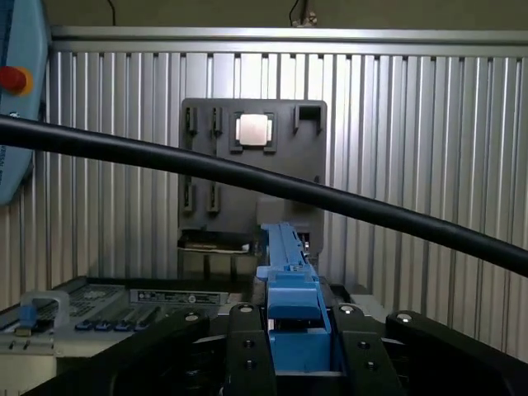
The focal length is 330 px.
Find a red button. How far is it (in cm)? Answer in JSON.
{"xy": [15, 82], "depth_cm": 41.9}
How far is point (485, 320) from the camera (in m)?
0.47
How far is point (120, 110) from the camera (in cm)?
47.2
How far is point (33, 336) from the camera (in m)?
0.32
